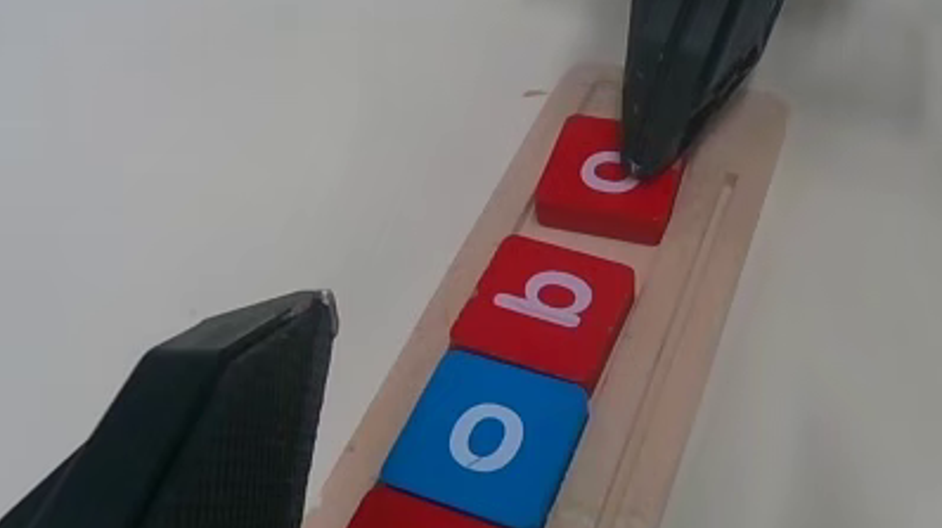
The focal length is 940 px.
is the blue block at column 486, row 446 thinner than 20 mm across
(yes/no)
no

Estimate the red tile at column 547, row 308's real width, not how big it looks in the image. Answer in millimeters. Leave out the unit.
31

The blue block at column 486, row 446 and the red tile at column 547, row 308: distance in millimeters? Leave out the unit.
33

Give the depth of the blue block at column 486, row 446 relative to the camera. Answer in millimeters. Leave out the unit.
170

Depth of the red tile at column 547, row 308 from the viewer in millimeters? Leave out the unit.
190

